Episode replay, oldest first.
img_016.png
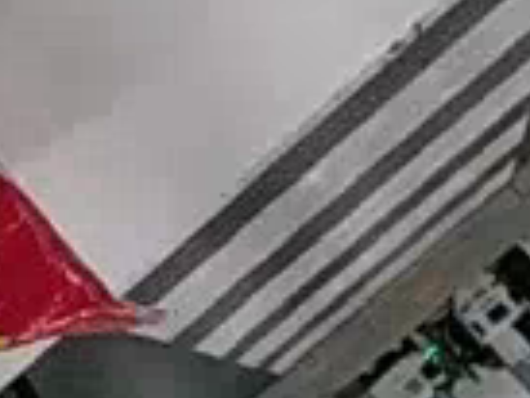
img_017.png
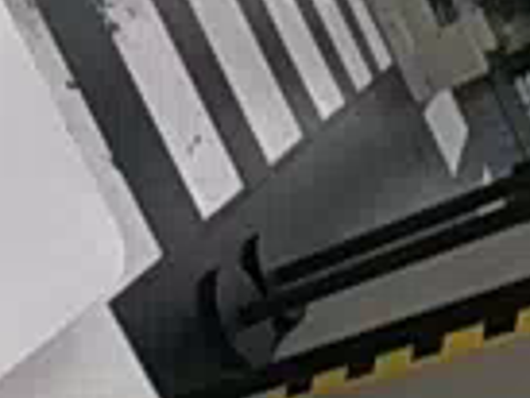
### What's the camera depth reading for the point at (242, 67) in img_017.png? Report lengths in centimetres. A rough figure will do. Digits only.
335

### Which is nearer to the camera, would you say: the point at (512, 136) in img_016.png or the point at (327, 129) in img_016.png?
point at (327, 129) in img_016.png

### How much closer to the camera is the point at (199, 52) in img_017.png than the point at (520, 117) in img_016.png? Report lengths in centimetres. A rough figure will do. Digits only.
201

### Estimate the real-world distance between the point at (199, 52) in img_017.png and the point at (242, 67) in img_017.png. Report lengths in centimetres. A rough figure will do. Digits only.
36

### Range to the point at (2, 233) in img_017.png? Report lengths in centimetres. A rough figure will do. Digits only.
49

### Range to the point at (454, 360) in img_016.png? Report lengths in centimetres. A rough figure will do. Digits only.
974

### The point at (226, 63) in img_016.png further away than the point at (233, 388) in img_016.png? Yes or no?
No

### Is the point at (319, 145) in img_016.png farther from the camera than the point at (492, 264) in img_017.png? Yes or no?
Yes

